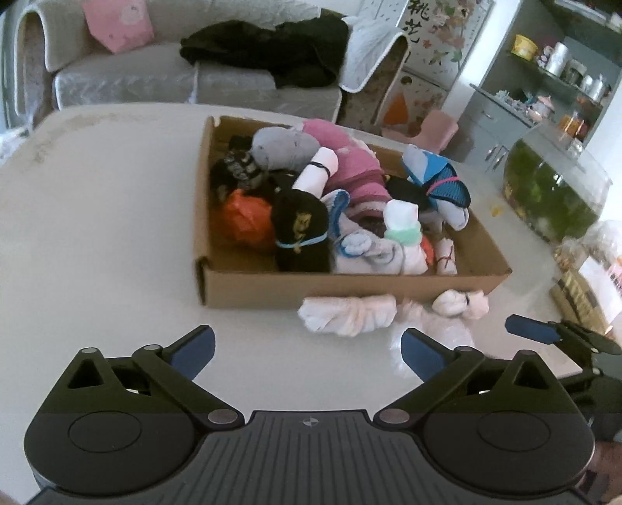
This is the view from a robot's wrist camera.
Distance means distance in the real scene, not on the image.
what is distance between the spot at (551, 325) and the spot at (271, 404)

25.5 centimeters.

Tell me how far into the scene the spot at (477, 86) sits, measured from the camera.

111.7 centimeters.

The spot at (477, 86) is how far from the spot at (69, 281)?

169.9 centimeters.

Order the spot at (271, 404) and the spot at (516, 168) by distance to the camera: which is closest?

The spot at (271, 404).

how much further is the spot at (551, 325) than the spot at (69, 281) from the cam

3.4 centimeters.

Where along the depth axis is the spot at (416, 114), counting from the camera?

138.4 centimeters.

